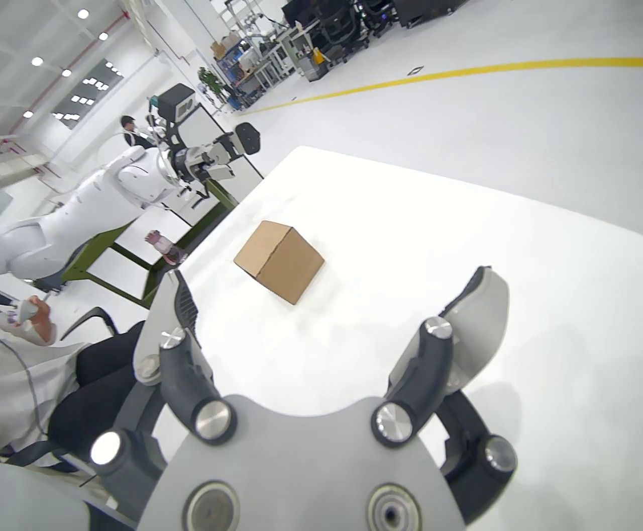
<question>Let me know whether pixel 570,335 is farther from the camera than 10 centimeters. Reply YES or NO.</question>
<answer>YES</answer>
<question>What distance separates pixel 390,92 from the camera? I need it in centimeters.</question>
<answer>214 centimeters</answer>
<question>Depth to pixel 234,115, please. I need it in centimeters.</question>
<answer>451 centimeters</answer>
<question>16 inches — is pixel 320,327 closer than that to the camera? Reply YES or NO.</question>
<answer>YES</answer>
